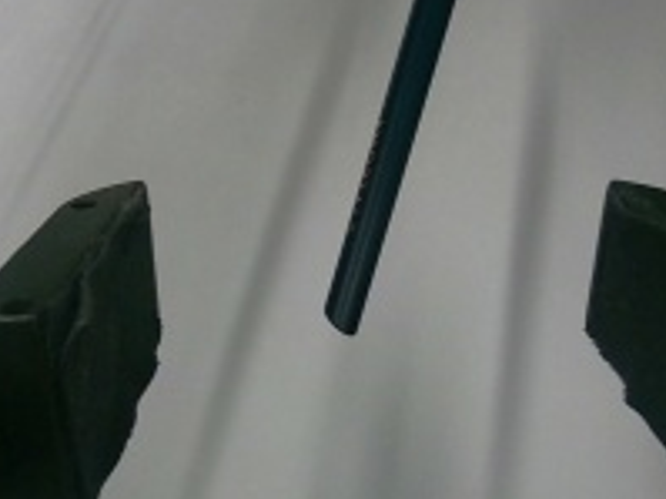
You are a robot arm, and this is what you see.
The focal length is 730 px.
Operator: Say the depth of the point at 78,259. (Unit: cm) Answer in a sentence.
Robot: The point at 78,259 has a depth from the camera of 8.2 cm.
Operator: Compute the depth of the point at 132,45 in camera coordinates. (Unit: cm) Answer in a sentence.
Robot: The z-distance from the camera to the point at 132,45 is 24.0 cm.
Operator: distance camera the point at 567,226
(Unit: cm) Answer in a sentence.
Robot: Seen from the camera, the point at 567,226 lies at a depth of 21.3 cm.
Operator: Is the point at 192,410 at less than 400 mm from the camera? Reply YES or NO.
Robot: YES.
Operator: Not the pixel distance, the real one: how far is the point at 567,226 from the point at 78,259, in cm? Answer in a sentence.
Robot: The segment joining the point at 567,226 and the point at 78,259 has a length of 16.3 cm.
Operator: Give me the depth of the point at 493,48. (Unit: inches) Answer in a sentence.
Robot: The point at 493,48 appears at a camera distance of 9.8 in.
